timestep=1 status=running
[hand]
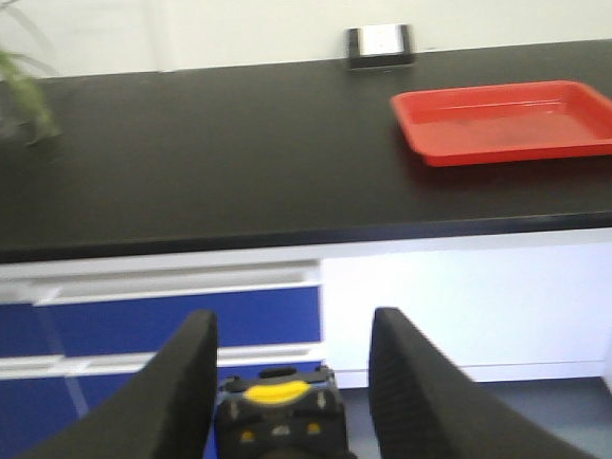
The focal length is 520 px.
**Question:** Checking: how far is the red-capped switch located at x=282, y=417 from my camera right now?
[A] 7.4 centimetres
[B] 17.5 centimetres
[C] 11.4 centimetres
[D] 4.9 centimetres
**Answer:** [C]

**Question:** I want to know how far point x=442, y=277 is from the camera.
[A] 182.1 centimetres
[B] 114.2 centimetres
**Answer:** [B]

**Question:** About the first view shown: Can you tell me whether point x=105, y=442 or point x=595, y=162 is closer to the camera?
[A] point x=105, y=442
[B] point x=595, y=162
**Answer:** [A]

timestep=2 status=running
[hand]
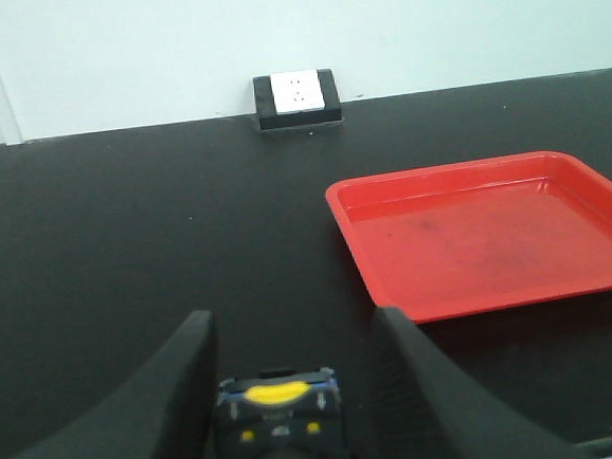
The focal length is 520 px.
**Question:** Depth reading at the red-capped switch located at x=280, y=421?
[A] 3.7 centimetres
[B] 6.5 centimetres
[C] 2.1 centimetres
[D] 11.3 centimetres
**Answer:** [D]

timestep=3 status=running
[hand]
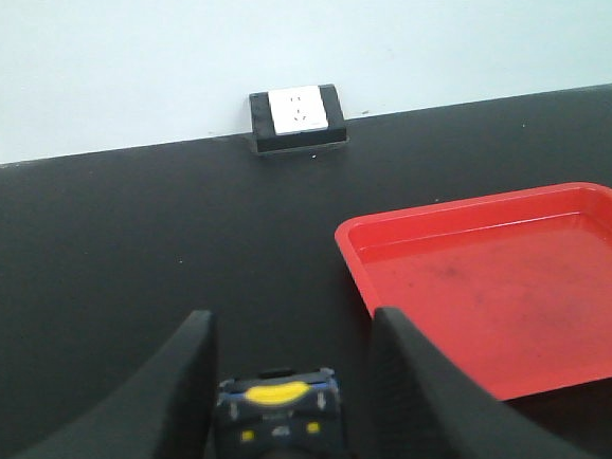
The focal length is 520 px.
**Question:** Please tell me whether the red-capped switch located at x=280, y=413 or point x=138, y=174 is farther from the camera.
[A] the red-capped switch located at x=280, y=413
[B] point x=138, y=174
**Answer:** [B]

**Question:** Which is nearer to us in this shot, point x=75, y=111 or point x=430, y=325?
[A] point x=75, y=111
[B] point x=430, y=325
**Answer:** [B]

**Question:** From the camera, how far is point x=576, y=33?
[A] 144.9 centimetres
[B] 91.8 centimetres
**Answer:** [B]

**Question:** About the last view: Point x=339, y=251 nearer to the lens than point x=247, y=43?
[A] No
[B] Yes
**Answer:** [B]

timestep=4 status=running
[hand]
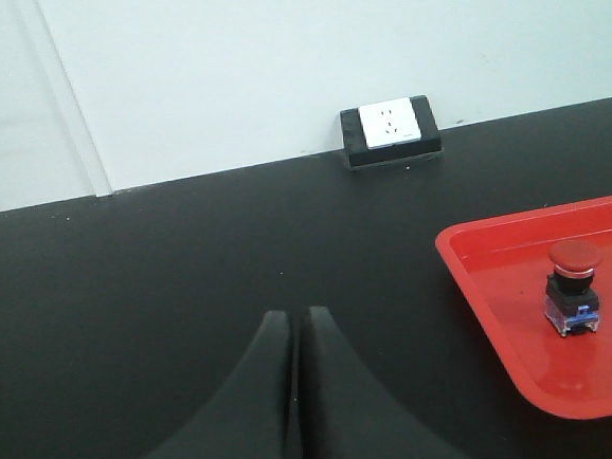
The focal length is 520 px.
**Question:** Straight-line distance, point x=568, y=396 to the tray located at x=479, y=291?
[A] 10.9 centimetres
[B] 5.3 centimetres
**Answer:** [A]

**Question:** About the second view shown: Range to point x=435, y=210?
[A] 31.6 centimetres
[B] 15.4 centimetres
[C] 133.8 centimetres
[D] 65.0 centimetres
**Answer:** [D]

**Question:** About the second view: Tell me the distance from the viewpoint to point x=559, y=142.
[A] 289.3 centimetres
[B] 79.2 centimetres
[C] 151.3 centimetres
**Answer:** [B]

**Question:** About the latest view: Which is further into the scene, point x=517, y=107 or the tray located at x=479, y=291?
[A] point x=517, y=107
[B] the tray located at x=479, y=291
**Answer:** [A]

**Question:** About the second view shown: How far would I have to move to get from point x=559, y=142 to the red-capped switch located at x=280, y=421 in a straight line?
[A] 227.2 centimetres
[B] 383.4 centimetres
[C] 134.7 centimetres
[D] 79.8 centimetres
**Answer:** [D]

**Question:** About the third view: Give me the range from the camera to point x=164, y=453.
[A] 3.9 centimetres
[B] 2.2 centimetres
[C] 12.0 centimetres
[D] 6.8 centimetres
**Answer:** [D]

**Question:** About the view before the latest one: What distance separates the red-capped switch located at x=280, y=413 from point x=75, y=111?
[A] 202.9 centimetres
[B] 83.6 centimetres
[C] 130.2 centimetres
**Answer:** [B]

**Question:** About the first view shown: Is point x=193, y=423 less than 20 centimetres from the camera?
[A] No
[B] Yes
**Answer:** [B]

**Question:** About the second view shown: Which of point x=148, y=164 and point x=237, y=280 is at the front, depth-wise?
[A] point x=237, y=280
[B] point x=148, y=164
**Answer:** [A]

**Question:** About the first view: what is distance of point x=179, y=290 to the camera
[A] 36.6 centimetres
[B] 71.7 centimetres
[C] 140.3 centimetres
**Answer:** [B]

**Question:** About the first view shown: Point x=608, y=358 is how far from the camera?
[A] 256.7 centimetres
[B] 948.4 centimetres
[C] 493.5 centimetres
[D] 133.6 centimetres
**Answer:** [D]

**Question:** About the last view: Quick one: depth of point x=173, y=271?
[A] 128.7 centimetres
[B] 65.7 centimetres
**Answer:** [B]

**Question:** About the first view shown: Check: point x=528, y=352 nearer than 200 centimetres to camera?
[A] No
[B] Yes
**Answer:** [B]

